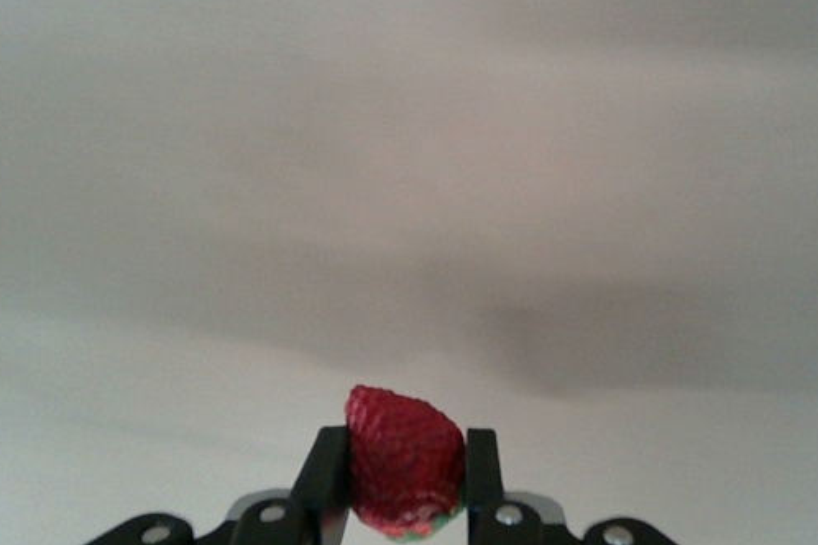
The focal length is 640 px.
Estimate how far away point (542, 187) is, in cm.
18.4
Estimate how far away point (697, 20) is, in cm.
15.4
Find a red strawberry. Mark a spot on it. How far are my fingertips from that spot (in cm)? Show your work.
Where the fingertips would meet: pixel (410, 465), depth ≈ 16.4 cm
Red strawberry: pixel (406, 448), depth ≈ 14.7 cm
Ahead = object depth − fingertip depth = 14.7 − 16.4 = -1.7 cm
Right of the fingertips ≈ 0.0 cm
Down from the fingertips ≈ -1.0 cm
Total distance = √(ahead² + right² + down²) = √((-1.7)² + 0.0² + (-1.0)²) = 2.0 cm
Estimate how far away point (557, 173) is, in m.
0.181
